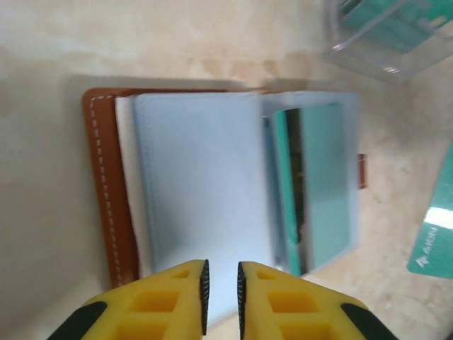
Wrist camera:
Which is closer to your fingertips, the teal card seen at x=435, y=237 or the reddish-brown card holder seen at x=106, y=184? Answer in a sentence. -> In the comparison of the teal card seen at x=435, y=237 and the reddish-brown card holder seen at x=106, y=184, the gripper's nearest is the reddish-brown card holder.
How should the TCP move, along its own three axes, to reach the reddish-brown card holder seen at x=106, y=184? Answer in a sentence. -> You'd move 0.039 m to the left, 0.028 m up and 0.011 m forward.
